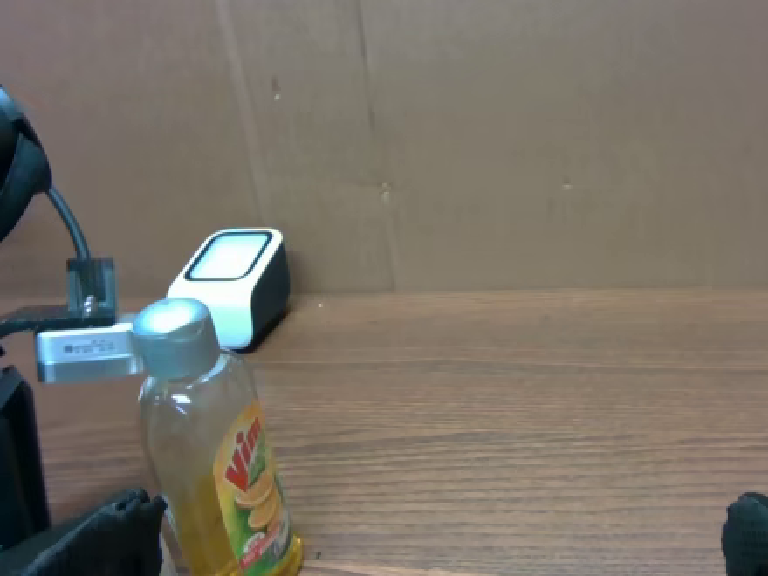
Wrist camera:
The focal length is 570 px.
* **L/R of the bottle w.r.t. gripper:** left
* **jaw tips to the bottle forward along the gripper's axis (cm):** 12.9
